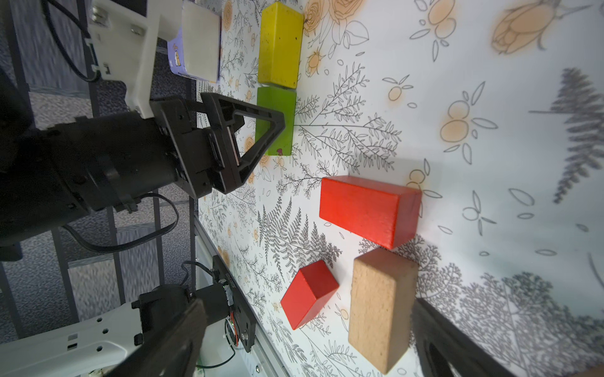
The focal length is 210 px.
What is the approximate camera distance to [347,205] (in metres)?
0.137

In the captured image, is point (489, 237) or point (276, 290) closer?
point (489, 237)

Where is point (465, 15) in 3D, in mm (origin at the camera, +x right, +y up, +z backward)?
(81, 82, -106)

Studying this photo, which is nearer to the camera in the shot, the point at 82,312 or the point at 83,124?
the point at 83,124

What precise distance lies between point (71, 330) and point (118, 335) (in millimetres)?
53

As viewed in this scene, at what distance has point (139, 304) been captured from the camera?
1.048 ft

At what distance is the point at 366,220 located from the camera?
0.127 m

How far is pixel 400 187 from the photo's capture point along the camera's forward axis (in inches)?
5.19

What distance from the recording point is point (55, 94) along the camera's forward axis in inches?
15.60

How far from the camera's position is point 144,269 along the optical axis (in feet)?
1.925

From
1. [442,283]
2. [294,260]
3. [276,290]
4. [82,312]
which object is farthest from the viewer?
[82,312]

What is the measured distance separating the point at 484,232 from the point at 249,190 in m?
0.273

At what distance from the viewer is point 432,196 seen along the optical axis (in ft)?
0.410

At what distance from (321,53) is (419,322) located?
191 mm

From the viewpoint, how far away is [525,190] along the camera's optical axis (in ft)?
0.312

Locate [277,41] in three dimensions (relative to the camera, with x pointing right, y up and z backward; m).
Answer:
(-0.025, 0.124, -0.189)

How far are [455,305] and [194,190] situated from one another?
177 mm
